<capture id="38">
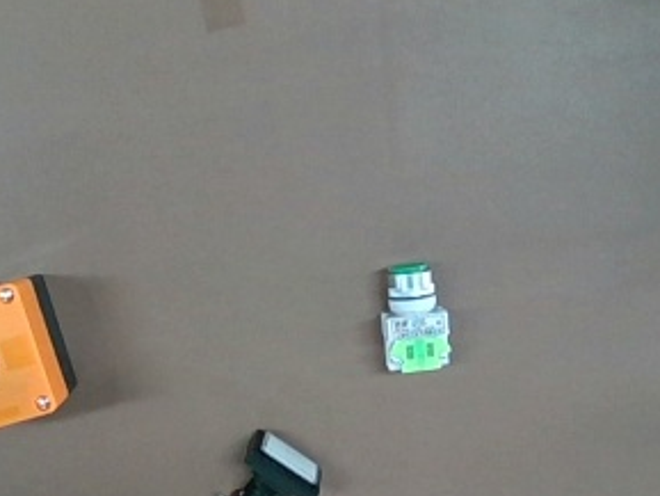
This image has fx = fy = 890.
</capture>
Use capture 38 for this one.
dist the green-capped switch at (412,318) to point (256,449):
12.2 cm
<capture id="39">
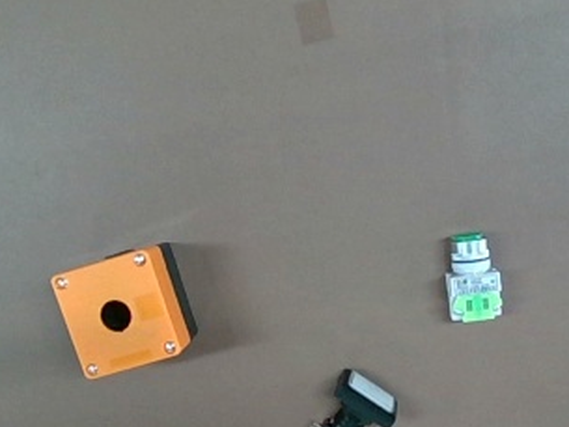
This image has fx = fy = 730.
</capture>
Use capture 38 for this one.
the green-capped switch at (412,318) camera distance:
53.2 cm
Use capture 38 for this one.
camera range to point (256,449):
52.9 cm
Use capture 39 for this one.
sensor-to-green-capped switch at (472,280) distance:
51.6 cm
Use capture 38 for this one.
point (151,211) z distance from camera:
53.9 cm
